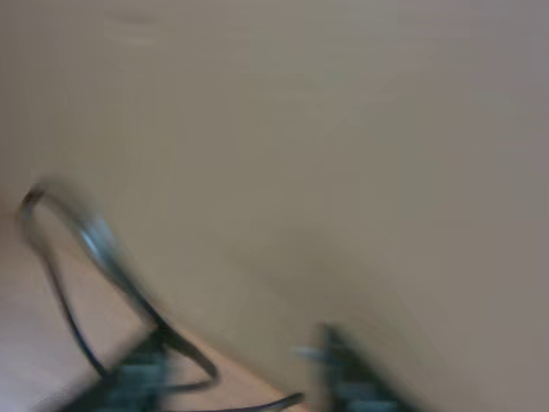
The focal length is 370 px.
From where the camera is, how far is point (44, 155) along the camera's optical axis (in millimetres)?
311

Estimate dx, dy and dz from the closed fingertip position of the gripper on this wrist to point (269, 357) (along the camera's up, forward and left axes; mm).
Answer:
(-112, 262, -2)

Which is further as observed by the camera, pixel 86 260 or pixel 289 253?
pixel 86 260

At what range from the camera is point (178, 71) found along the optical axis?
0.22m

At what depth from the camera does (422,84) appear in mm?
180

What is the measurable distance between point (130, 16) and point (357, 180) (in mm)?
165

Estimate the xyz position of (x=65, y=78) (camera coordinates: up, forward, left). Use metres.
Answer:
(0.092, 0.257, 0.151)

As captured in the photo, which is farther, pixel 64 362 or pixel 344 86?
pixel 64 362

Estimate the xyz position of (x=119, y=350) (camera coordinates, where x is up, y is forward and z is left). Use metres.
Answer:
(-0.131, 0.326, 0.140)

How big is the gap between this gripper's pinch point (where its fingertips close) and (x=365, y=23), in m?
0.15

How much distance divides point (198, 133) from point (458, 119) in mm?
151

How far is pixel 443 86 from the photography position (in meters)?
0.18

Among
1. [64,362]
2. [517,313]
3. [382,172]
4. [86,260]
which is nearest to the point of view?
[382,172]

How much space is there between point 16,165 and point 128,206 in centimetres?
12.6

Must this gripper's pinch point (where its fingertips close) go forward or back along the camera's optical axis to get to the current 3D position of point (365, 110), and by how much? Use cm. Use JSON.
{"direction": "forward", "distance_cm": 10.2}

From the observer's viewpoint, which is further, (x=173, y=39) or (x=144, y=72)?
(x=144, y=72)

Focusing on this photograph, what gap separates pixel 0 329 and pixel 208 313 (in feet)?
0.58

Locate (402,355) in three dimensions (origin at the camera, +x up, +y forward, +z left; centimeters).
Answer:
(-11.6, 29.2, -9.8)

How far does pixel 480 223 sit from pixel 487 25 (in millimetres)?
103

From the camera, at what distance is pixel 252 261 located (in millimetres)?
293

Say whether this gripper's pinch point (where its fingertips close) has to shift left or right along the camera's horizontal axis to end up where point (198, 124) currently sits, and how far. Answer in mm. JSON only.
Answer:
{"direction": "left", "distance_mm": 43}

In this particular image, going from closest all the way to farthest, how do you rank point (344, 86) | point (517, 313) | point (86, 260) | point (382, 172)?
point (344, 86)
point (382, 172)
point (517, 313)
point (86, 260)

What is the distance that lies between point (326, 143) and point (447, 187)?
7.0 centimetres

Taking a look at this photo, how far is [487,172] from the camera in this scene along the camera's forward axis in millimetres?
195

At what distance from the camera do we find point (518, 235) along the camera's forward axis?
0.21m

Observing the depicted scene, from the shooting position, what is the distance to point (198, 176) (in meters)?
0.27

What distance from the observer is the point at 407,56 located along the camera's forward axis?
175 mm
